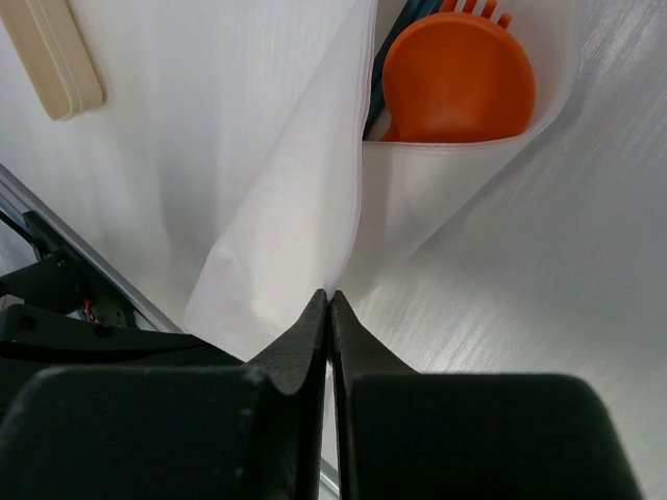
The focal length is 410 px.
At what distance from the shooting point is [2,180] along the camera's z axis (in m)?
0.480

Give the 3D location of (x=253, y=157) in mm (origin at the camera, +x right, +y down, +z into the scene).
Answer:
(-39, -44, 194)

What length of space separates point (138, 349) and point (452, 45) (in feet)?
0.635

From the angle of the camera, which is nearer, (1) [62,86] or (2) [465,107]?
(2) [465,107]

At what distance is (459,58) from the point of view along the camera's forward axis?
0.108 m

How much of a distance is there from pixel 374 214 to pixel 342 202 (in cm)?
1.6

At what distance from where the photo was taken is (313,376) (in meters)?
0.073

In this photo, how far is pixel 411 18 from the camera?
4.81 inches

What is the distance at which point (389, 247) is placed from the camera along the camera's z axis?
158 mm

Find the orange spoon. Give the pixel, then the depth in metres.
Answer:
(459,88), 0.112 metres

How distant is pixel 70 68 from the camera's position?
0.234 meters

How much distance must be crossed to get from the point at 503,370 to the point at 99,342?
18.7cm

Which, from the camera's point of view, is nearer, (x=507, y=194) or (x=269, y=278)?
(x=507, y=194)

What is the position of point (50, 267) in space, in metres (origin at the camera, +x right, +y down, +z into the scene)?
(-0.286, 0.018, 0.406)

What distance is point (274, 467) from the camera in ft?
0.148

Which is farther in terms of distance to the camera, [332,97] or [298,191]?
[298,191]

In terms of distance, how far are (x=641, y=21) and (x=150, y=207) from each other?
0.902 ft

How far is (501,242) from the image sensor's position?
0.445 ft
